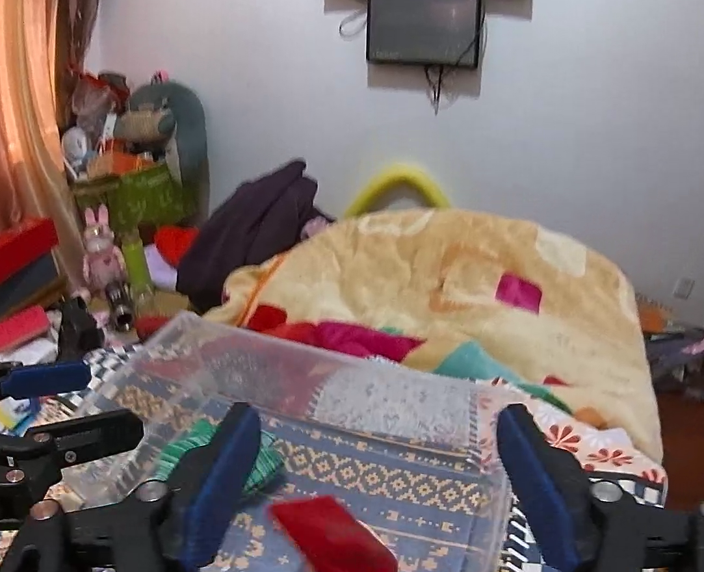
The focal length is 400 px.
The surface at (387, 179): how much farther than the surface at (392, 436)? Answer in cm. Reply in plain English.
The gap is 123.9 centimeters.
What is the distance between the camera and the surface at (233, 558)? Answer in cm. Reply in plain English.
Depth: 20.2 centimeters.
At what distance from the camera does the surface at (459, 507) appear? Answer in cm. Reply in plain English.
Its depth is about 22.9 centimeters.
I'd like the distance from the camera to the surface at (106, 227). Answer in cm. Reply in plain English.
Looks like 99.3 centimeters.
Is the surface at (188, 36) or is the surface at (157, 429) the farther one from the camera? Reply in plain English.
That would be the surface at (188, 36).
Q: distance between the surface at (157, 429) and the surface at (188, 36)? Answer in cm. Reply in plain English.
About 185.1 centimeters apart.
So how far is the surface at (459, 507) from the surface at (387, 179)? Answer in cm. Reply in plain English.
I get 140.9 centimeters.
